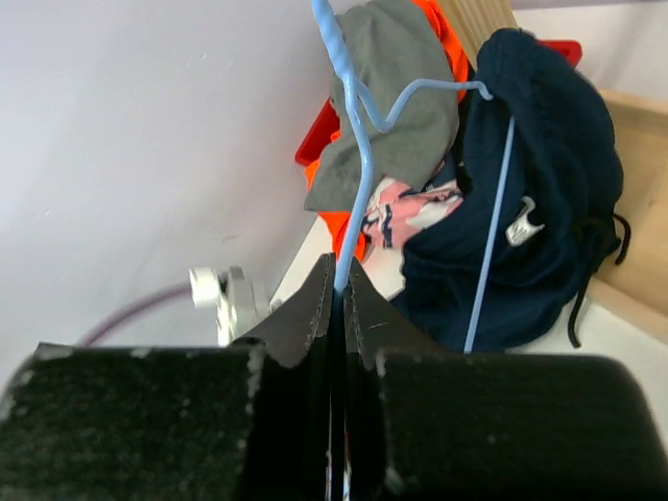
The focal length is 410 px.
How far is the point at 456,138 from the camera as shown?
628 mm

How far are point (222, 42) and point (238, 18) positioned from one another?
0.048 metres

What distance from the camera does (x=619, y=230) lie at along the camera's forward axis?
0.484 m

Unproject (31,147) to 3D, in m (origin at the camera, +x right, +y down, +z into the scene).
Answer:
(-0.409, -0.122, 0.534)

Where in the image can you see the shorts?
(532, 231)

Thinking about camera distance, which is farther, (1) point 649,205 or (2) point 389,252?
(2) point 389,252

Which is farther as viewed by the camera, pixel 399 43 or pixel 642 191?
pixel 399 43

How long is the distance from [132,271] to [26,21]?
0.361 m

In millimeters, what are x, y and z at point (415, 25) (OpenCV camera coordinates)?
(118, -326, 613)

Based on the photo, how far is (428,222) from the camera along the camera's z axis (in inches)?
22.86

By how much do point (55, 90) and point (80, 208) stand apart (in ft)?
0.529

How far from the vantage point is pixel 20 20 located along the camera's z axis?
1.615 feet

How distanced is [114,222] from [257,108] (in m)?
0.309

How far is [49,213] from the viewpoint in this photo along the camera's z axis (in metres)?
0.568

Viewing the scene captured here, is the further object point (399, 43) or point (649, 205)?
point (399, 43)

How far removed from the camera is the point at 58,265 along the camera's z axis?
593mm

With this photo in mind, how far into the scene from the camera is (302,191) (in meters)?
0.839

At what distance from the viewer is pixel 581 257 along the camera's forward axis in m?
0.434
